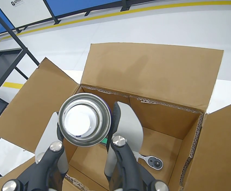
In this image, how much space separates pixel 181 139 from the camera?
391mm

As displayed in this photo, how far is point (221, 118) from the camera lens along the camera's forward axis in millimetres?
233

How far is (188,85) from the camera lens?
290 mm

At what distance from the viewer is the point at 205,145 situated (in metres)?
0.234

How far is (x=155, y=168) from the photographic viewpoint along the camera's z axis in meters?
0.344

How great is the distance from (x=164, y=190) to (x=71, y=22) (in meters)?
2.992

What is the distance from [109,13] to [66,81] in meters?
2.389

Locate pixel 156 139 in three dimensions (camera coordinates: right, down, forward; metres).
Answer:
(0.120, 0.135, 0.404)

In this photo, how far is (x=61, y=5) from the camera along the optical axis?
2409mm

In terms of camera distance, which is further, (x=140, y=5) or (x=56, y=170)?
(x=140, y=5)

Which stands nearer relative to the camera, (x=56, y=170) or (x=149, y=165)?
(x=56, y=170)

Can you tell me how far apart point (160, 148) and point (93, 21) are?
245.2cm

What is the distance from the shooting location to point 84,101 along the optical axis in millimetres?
98

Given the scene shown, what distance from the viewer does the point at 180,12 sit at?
72.86 inches

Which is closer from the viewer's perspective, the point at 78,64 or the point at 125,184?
the point at 125,184

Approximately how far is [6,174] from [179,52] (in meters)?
0.451

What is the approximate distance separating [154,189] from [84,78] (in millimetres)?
344

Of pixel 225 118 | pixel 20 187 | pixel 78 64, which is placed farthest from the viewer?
pixel 78 64

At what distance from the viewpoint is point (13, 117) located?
269 mm

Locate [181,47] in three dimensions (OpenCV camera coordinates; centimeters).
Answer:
(14.0, -10.0, 30.9)

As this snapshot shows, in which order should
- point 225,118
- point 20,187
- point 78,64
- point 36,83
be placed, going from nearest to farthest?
point 20,187, point 225,118, point 36,83, point 78,64

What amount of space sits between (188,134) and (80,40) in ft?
6.912

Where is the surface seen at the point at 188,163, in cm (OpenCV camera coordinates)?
(13.2, 12.3, 24.5)
